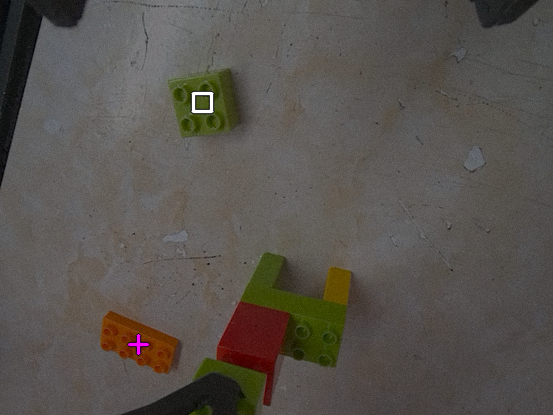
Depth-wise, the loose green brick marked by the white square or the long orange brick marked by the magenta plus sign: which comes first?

The loose green brick

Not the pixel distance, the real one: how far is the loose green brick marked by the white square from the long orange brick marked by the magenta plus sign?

19.9 centimeters

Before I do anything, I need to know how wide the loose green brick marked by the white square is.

3.6 centimeters

